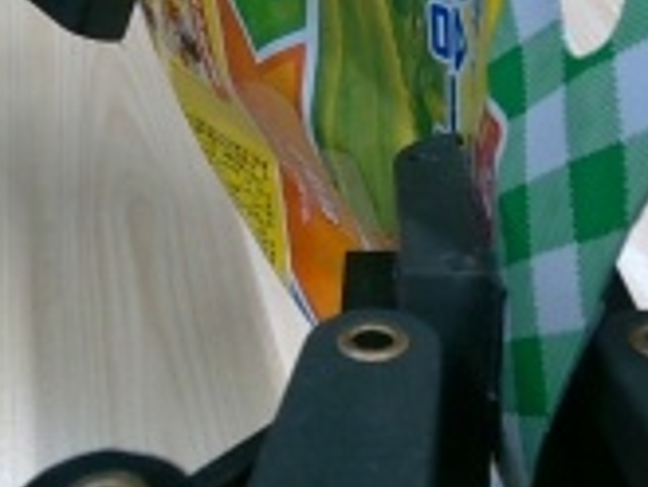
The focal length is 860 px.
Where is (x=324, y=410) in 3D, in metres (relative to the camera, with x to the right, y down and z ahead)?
(0.000, 0.012, 0.064)

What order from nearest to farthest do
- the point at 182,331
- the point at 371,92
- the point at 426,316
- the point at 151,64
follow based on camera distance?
1. the point at 426,316
2. the point at 371,92
3. the point at 182,331
4. the point at 151,64

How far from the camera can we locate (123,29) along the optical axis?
7.50 inches

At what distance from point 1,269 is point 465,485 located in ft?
0.870

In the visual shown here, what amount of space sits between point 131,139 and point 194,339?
10.0cm

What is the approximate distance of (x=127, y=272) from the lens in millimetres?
309

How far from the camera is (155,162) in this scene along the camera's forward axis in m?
0.339

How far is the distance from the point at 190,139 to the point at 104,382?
0.347 feet

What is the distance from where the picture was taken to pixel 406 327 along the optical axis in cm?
7.2

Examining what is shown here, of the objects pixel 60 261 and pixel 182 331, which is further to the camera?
pixel 60 261

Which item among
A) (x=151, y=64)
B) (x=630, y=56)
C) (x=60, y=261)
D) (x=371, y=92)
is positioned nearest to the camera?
(x=630, y=56)

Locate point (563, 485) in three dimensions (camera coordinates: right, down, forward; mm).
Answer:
(22, 22, 78)

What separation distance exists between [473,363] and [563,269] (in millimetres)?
16

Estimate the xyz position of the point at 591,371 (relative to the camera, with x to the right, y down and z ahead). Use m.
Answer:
(0.023, 0.011, 0.073)

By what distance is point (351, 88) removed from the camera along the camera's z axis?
0.382 ft

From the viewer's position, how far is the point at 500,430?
0.084 m

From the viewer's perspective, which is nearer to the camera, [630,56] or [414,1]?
[630,56]

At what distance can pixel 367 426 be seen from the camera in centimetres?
6.2

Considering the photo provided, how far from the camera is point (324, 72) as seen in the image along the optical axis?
0.398 feet

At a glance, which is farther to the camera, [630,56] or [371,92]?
[371,92]

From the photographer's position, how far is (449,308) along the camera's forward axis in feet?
0.261

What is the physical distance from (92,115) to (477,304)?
0.306 meters
